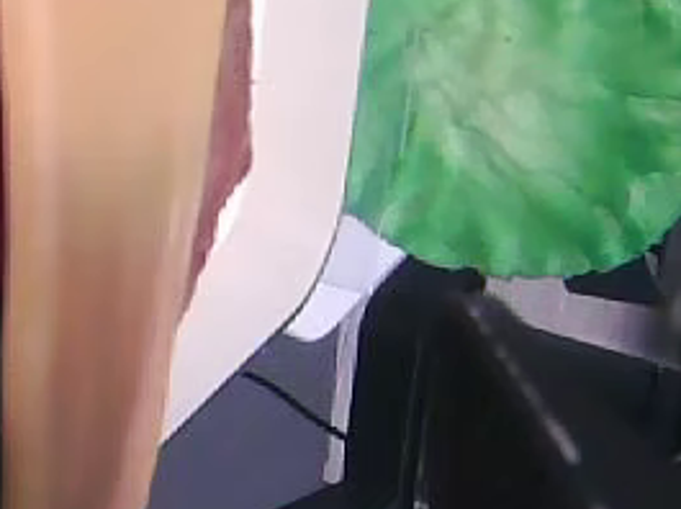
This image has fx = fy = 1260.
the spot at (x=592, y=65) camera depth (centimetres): 35
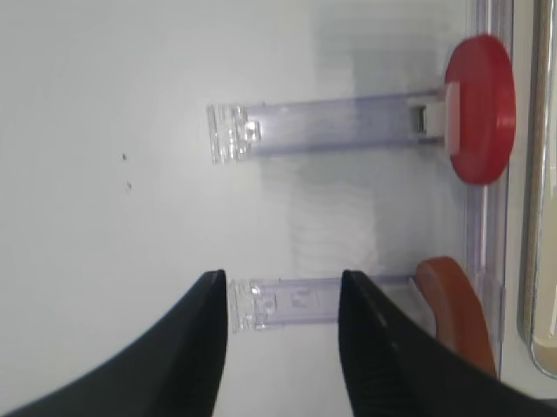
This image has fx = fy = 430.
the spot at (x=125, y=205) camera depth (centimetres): 30
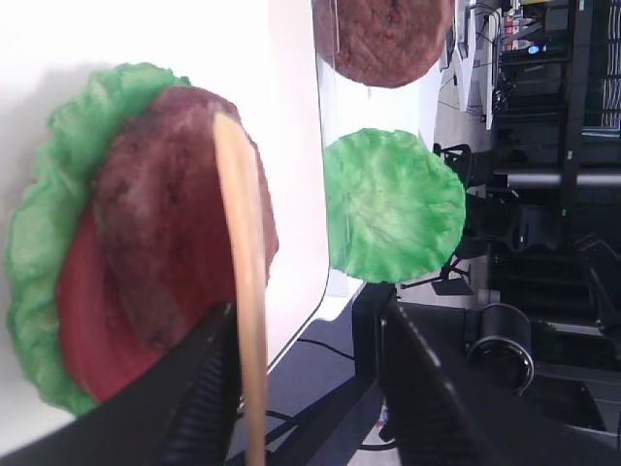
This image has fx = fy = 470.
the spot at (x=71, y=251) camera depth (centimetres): 13
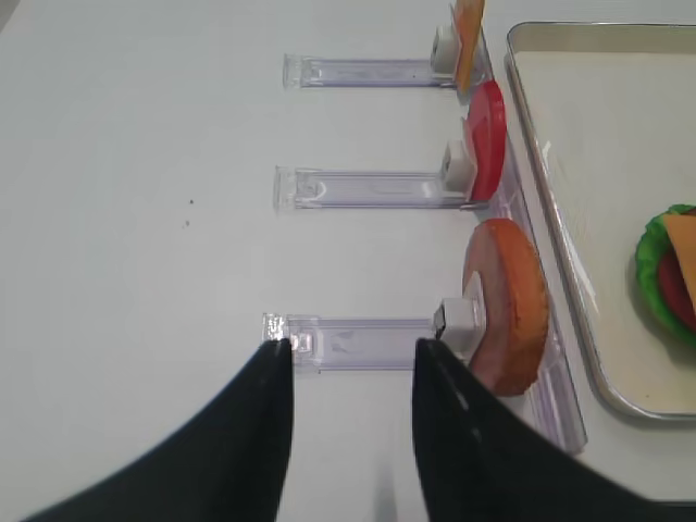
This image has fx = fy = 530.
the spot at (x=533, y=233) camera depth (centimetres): 38
